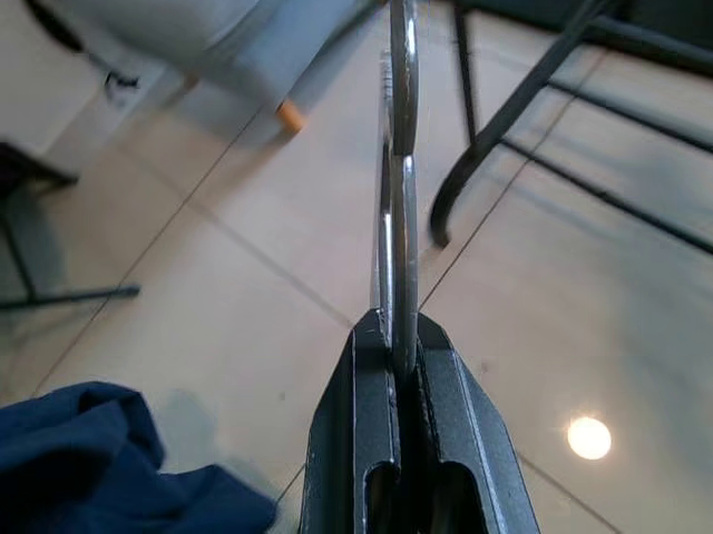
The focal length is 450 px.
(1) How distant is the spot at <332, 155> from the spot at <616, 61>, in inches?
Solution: 22 in
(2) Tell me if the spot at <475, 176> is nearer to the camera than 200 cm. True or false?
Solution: true
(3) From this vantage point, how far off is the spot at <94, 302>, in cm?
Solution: 99 cm
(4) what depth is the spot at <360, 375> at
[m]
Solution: 0.07 m
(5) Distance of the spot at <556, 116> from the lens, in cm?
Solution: 81 cm
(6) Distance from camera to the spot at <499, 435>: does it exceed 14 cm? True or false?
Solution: false
